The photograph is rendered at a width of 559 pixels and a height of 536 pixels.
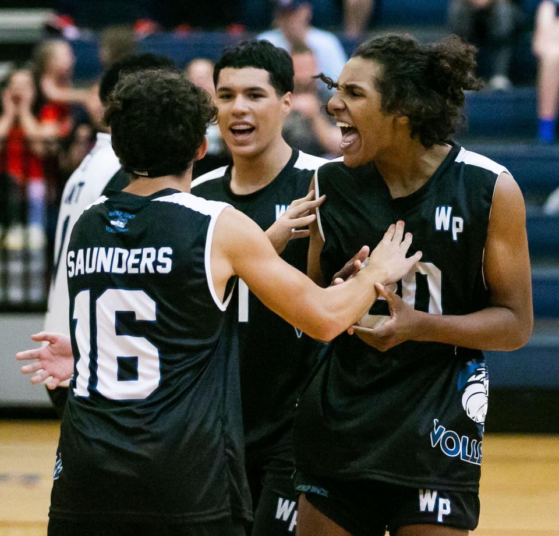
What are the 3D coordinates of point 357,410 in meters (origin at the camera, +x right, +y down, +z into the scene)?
(0.21, 0.38, 5.28)

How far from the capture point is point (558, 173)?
1506 cm

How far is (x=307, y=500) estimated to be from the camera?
17.6 ft

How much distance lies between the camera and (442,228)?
518cm

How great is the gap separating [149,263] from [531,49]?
12541mm

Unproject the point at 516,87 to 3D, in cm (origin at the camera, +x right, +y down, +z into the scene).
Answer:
(204, -155, 1686)

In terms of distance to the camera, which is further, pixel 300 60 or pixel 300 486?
pixel 300 60

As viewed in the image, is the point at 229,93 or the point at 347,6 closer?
the point at 229,93

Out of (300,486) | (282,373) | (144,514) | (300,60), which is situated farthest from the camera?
(300,60)

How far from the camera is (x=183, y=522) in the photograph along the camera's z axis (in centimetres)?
456

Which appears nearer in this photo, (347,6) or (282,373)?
(282,373)

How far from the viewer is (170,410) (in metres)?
4.62

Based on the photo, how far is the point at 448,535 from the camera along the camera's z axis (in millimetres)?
5004

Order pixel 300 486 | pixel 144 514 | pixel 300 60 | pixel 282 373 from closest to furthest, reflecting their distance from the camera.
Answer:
pixel 144 514 < pixel 300 486 < pixel 282 373 < pixel 300 60

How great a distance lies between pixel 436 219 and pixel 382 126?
0.29m

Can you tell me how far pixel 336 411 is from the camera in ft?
17.5

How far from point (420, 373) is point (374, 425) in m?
0.19

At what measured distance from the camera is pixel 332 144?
1351 cm

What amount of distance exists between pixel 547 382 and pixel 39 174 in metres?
3.83

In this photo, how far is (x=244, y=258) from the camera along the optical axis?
4652mm

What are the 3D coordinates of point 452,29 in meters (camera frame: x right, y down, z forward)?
(1.44, -1.98, 16.34)

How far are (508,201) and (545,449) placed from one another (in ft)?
23.6

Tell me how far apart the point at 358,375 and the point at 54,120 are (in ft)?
33.1
